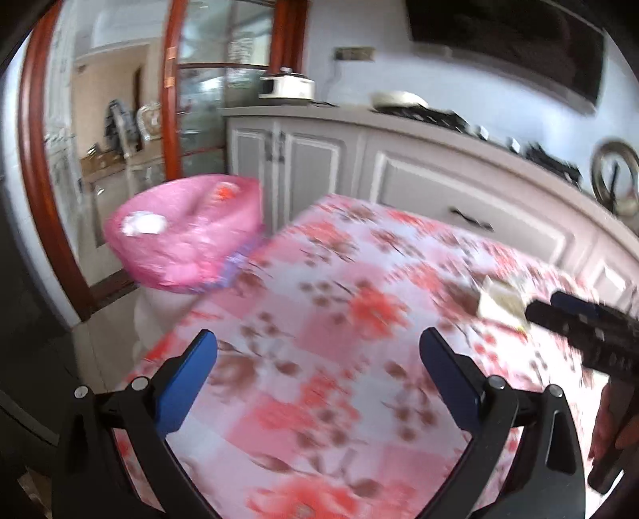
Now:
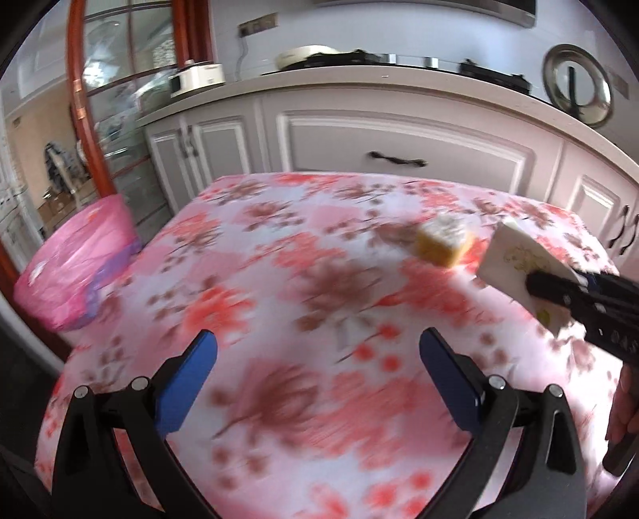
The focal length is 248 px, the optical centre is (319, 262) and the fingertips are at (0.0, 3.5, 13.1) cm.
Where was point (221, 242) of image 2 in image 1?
[359, 254]
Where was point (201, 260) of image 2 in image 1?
[347, 265]
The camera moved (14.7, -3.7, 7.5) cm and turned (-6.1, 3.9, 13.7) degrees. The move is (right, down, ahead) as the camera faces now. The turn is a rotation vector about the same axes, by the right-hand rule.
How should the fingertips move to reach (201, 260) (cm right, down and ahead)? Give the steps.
Match in image 1: (347, 265)
Lens distortion: too large to triangulate
Depth by eye ≈ 26.3 cm
Right of the camera ≈ -13.5 cm
Down from the camera ≈ -0.2 cm
From the fingertips = (right, down, depth) - fingertips = (-13.5, -0.2, 26.3) - (0.0, 3.5, 13.1) = (-13.5, -3.7, 13.2) cm
If I closed now, would that point be between the fingertips? no
